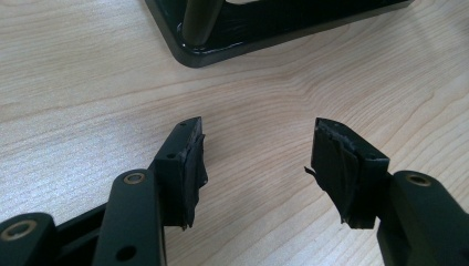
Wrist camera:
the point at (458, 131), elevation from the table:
0 mm
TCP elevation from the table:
26 mm
